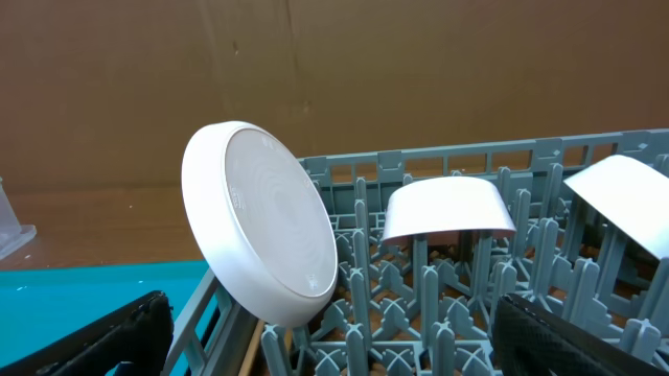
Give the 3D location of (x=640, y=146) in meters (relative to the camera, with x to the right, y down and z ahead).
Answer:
(0.364, -0.047, 0.395)

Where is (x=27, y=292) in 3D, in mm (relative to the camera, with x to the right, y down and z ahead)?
(-385, 135, 426)

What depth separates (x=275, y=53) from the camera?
56.6 cm

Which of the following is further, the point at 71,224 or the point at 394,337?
the point at 71,224

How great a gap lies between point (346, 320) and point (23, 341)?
340 mm

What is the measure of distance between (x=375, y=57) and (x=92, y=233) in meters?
0.55

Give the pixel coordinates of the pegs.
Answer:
(360, 226)

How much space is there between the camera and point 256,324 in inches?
12.21

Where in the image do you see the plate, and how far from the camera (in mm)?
(261,226), 245 mm

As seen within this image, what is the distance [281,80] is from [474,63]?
315 mm

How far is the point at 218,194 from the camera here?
219mm

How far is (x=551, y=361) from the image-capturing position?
2.81 inches

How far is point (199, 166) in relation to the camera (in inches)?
8.98

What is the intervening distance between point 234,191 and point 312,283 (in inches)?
3.81

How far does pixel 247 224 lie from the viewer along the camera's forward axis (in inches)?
9.04

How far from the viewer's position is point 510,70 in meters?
0.53

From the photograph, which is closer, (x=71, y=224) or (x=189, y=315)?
(x=189, y=315)

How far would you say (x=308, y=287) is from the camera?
0.26 metres

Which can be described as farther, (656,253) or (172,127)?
(172,127)
